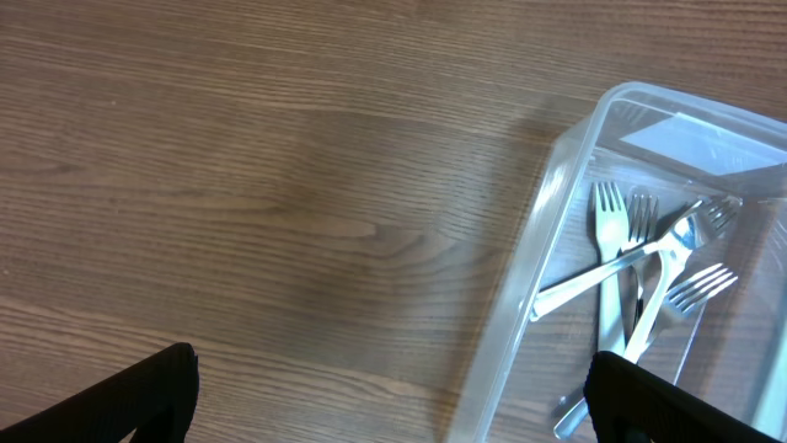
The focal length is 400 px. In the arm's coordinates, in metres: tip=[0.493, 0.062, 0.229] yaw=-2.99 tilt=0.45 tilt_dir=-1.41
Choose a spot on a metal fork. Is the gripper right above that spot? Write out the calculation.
Metal fork: at (690, 294)
Spot straight below the gripper: (395, 262)
Offset right in the image: about 0.242 m
Offset up in the image: about -0.024 m
Image right, in the arm's axes = (cos(yaw), sin(yaw)) = (cos(-2.99), sin(-2.99)) = (-0.989, -0.151)
Image up, in the arm's axes = (-sin(yaw), cos(yaw)) = (0.151, -0.989)
Move = offset right * image right + offset up * image up = 0.242 * (-0.989, -0.151) + (-0.024) * (0.151, -0.989) = (-0.243, -0.013) m
New position = tip + move = (0.493, 0.062) + (-0.243, -0.013) = (0.250, 0.049) m
Length of the move = sqrt((-0.243)^2 + (-0.013)^2) = 0.243 m
Lined up (within 0.02 m)? 0.243 >= 0.02, so no
